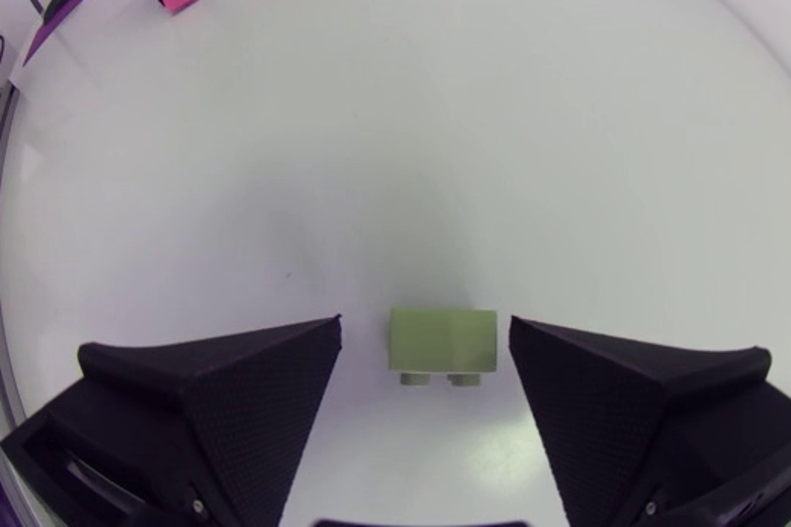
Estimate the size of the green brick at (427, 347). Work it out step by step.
True span ≈ 3.2 cm
Opposite edges: (387, 347), (497, 347)
Apparent span = 497 - 387 = 110 px
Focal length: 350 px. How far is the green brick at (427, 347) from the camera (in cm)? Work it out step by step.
Depth = focal length × true span / apparent span = 350 × 3.2 / 110 = 10.2 cm
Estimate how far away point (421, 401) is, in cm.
12.2
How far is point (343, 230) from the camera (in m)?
0.140
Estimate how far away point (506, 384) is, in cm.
12.5
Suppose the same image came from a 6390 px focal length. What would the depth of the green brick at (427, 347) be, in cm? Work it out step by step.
Depth = focal length × true span / apparent span = 6390 × 3.2 / 110 = 185.9 cm
